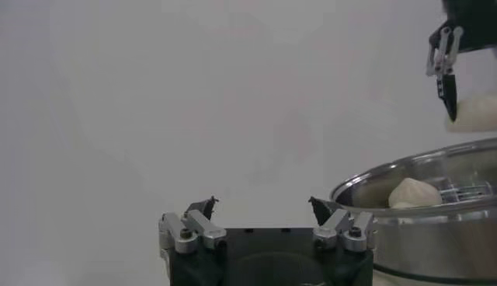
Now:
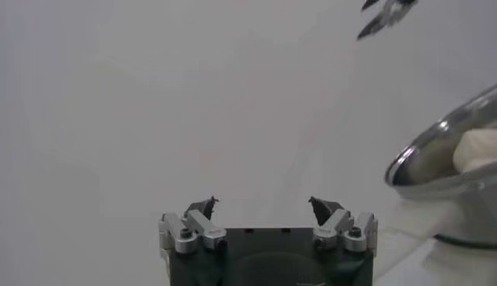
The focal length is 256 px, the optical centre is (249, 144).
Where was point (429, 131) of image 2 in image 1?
[381, 168]
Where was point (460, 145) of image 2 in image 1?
[397, 187]
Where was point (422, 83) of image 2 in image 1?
[390, 126]
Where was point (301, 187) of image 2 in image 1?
[257, 180]
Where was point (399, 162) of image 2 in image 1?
[347, 185]
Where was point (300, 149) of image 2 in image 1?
[267, 146]
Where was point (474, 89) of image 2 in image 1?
[426, 146]
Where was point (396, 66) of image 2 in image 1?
[374, 103]
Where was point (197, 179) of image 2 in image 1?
[163, 141]
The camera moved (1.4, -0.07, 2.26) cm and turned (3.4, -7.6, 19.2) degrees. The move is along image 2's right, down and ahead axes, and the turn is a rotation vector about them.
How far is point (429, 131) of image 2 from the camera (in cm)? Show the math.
Match in image 1: (381, 168)
Lens distortion: small
Corrected for the turn = (381, 168) rotated by (-3.4, 7.6, -19.2) degrees = (430, 131)
Shift in x = 430 - 429 = 1 px, too small to triangulate
Depth: about 40.5 cm
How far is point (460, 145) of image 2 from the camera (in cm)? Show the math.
Match in image 1: (397, 187)
Lens distortion: small
Corrected for the turn = (397, 187) rotated by (-3.4, 7.6, -19.2) degrees = (456, 145)
Shift in x = 456 - 460 = -4 px, too small to triangulate
Depth: about 35.8 cm
